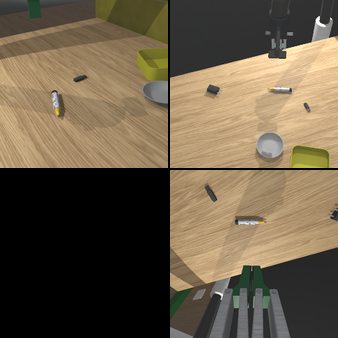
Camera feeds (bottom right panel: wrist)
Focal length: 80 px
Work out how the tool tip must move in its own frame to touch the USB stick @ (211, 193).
Left: 126 millimeters / up: 110 millimeters / forward: 223 millimeters.
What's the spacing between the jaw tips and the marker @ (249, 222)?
About 218 millimeters.
